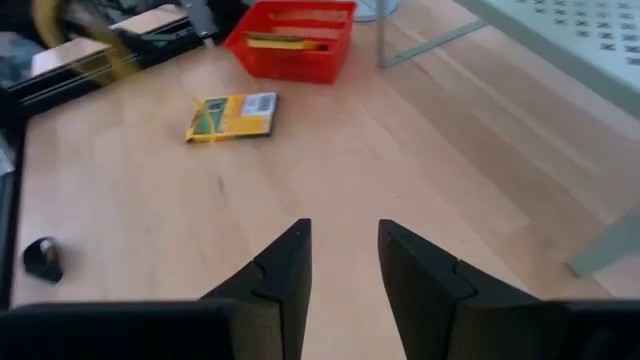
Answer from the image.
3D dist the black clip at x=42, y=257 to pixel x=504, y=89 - 53.8 cm
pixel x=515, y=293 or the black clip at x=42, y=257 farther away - The black clip at x=42, y=257
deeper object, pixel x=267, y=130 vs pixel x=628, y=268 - Pixel x=267, y=130
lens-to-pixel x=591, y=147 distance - 31.8 cm
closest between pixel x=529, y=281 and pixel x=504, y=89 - Pixel x=529, y=281
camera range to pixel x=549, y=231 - 27.9 cm
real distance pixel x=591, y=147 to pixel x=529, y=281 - 16.3 cm
